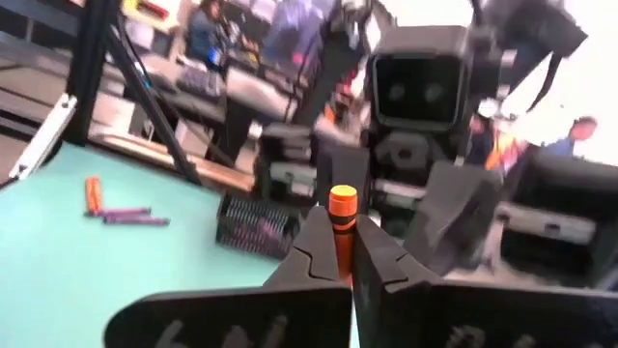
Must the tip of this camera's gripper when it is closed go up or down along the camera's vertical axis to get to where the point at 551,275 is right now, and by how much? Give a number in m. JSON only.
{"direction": "down", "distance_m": 0.038}

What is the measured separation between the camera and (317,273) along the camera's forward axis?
0.06m

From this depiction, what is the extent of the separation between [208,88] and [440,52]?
1.01 metres

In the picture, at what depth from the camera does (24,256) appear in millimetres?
340

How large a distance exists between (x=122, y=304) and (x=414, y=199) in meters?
0.34

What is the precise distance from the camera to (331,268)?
6.6cm

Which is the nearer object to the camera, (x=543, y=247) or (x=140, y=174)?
(x=543, y=247)

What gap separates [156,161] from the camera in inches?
23.85

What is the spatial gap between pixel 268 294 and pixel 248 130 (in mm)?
979

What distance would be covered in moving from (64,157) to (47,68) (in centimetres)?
234.1

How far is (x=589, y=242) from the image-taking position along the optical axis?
16.0 cm

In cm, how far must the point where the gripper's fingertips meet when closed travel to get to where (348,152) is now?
8.8

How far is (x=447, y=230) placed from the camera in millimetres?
143

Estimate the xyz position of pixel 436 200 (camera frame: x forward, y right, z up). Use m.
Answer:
(0.156, 0.061, -0.014)

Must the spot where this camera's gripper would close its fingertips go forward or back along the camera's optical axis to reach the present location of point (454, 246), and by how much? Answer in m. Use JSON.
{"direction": "forward", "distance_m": 0.043}

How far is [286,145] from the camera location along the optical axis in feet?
0.70

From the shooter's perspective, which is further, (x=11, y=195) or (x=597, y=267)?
(x=11, y=195)

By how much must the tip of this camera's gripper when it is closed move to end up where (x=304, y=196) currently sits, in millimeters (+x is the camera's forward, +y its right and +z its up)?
(121, -17, 1)

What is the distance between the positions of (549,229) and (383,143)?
0.10 meters

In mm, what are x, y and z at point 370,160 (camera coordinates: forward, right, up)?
(194, 35, 8)

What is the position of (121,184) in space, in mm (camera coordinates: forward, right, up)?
(534, -329, -19)

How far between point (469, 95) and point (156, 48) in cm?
205.4

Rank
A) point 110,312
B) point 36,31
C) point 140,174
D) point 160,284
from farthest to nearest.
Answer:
1. point 36,31
2. point 140,174
3. point 160,284
4. point 110,312

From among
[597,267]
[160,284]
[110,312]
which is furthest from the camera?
[160,284]

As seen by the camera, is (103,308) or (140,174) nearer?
(103,308)

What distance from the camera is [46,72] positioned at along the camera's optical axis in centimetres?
219.3

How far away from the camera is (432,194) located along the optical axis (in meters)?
0.16
